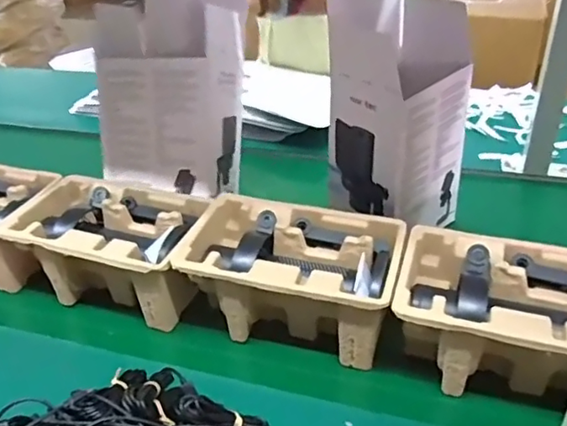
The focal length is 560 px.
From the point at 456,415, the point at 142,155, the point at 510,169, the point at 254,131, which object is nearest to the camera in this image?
the point at 456,415

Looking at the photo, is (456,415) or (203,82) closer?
(456,415)

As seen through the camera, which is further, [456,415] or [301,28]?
[301,28]

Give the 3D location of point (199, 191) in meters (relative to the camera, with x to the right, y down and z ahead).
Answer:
(-0.109, -0.027, 0.726)

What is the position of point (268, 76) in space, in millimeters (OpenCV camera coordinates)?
(-33, -295, 1223)

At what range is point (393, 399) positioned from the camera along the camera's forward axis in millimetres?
584

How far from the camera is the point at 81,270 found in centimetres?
68.0

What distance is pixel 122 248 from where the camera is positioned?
610 mm

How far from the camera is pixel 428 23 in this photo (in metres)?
0.725

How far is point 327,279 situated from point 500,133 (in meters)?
0.633

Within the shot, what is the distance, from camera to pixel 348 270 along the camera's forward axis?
2.043 feet

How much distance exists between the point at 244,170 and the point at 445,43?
0.506 metres

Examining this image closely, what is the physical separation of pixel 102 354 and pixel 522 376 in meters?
0.442

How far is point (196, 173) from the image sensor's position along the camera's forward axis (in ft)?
2.387

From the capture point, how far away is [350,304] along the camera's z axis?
21.17 inches

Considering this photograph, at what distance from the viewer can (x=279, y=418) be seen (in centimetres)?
54.8

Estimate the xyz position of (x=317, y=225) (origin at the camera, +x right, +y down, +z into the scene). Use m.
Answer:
(0.040, 0.015, 0.655)

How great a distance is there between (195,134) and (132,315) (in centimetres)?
24.0

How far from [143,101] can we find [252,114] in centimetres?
37.0

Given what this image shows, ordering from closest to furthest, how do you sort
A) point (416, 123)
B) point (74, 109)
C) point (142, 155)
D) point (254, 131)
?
point (416, 123) < point (142, 155) < point (254, 131) < point (74, 109)

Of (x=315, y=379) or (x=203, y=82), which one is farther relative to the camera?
(x=203, y=82)

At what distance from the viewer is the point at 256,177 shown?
1108 millimetres

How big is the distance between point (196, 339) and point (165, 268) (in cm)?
10.7
